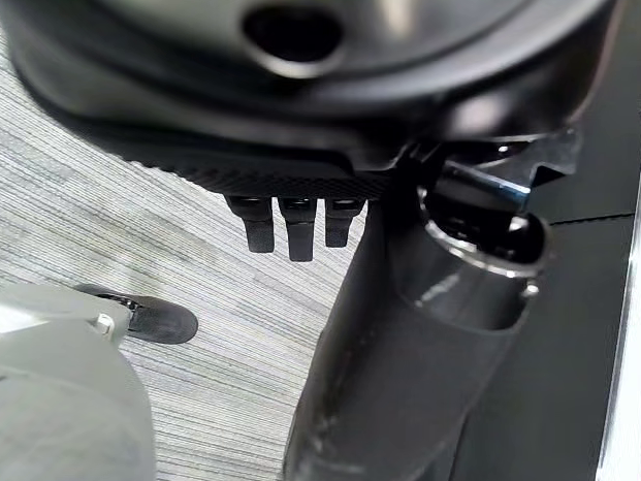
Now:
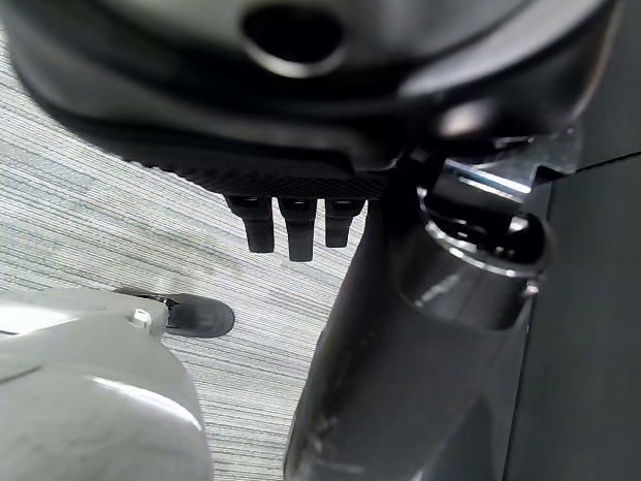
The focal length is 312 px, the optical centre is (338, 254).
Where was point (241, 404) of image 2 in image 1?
[191, 414]
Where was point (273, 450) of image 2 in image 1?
[218, 464]
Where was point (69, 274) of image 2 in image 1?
[33, 263]
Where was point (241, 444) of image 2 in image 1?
[186, 455]
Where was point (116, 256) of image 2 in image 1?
[84, 251]
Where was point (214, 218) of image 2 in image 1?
[193, 223]
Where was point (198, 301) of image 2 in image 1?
[164, 306]
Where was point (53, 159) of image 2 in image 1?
[35, 146]
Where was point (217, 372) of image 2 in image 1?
[171, 379]
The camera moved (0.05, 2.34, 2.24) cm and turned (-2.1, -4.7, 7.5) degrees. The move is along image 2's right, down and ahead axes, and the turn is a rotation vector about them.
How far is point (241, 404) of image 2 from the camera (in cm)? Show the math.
Same point in image 1: (191, 414)
Lens distortion: small
Without the rotation = (191, 414) rotated by (2.1, 4.7, -7.5) degrees = (243, 410)
Disparity in y = 410 - 404 = 6 px, too small to triangulate
Estimated depth ≈ 61.1 cm
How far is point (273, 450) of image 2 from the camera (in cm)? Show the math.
Same point in image 1: (218, 464)
Lens distortion: small
Without the rotation = (218, 464) rotated by (2.1, 4.7, -7.5) degrees = (275, 455)
Disparity in y = 455 - 450 = 5 px, too small to triangulate
Estimated depth ≈ 63.8 cm
